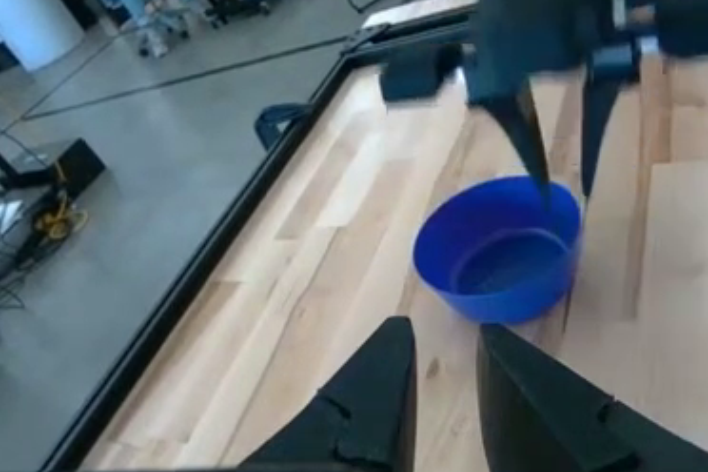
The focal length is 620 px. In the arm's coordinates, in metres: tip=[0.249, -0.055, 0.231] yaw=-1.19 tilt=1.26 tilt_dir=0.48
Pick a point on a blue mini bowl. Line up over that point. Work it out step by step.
Blue mini bowl: at (499, 254)
Spot straight below the gripper: below the image
Error right in the image ≈ 0.002 m
Error up in the image ≈ 0.283 m
Image right, in the arm's axes = (cos(yaw), sin(yaw)) = (cos(-1.19), sin(-1.19)) = (0.372, -0.928)
Image up, in the arm's axes = (-sin(yaw), cos(yaw)) = (0.928, 0.372)
Move = error right * image right + error up * image up = 0.002 * (0.372, -0.928) + 0.283 * (0.928, 0.372) = (0.263, 0.103) m
New position = tip + move = (0.249, -0.055) + (0.263, 0.103) = (0.512, 0.048) m
Distance to move = sqrt(0.263^2 + 0.103^2) = 0.282 m
Lined up already (within 0.02 m)? 0.282 >= 0.02, so no
